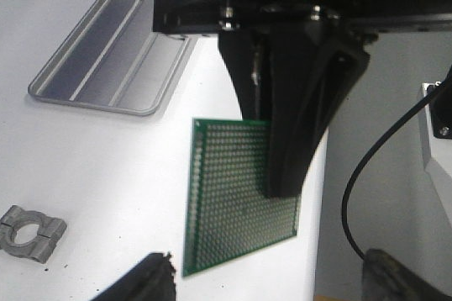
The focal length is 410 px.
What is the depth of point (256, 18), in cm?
16.4
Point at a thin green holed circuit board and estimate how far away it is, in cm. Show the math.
Position in the image: (232, 220)
Opposite edges: (240, 255), (248, 121)
Size in pixels = √((248 − 240)² + (255 − 121)²) = 134 px
Real size ≈ 5.7 cm
Depth = focal length × real size ÷ size in pixels = 410 × 5.7 ÷ 134 = 17.4 cm
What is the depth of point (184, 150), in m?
0.42
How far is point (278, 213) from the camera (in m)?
0.20
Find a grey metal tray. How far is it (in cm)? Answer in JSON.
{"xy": [116, 66], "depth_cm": 49.0}
